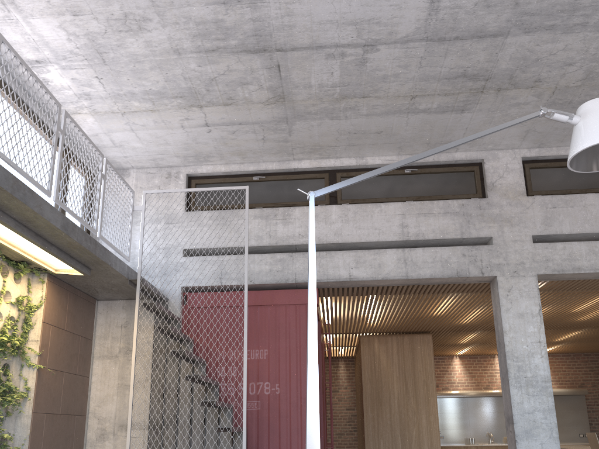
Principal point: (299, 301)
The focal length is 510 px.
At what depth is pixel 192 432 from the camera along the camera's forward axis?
668 cm

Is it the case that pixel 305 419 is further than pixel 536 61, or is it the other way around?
pixel 305 419

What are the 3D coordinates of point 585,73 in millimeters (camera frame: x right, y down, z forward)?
(3214, -2570, 5769)

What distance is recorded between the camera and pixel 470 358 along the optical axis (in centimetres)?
1439

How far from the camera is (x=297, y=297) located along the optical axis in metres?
7.12

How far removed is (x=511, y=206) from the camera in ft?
23.3

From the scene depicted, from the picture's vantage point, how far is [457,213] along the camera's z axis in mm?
7142

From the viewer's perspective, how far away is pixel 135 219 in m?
7.48

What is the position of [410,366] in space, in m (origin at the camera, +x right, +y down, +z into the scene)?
(2.29, 1.34, 10.53)

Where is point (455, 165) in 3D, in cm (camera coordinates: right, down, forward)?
(225, -197, 742)

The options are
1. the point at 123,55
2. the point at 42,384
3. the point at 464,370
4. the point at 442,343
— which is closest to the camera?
the point at 123,55

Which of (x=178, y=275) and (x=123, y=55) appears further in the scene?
(x=178, y=275)

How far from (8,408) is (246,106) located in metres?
4.35

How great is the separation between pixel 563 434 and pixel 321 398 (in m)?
8.78

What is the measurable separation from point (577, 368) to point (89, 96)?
13.6 meters

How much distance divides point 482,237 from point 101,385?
5561 mm

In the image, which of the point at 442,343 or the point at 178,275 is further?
the point at 442,343

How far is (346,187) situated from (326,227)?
0.73m

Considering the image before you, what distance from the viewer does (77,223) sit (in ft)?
23.3

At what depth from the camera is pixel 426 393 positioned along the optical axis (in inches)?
409

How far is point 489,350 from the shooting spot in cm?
1349

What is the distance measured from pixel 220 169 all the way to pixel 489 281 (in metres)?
4.18

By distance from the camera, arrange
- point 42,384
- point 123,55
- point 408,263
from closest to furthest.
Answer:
point 123,55 → point 42,384 → point 408,263
